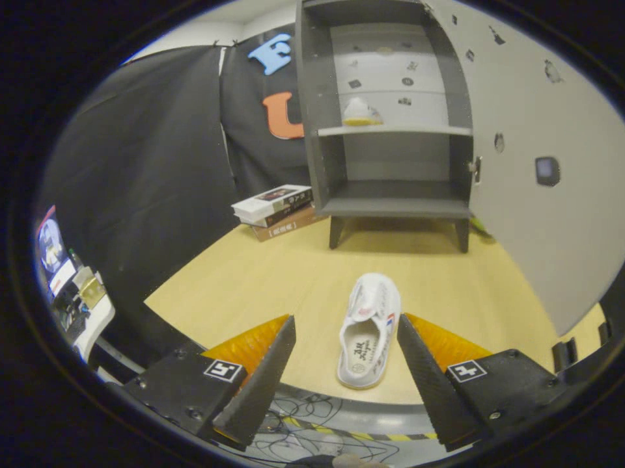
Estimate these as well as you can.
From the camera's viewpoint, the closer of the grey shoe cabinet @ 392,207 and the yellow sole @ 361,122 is the yellow sole.
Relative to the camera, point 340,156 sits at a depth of 61.2cm.
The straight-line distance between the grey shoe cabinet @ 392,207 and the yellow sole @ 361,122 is 23.1cm.
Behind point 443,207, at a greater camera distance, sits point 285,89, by 33.4cm.
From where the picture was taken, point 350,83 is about 50.9cm away.
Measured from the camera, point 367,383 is 18.3cm away.
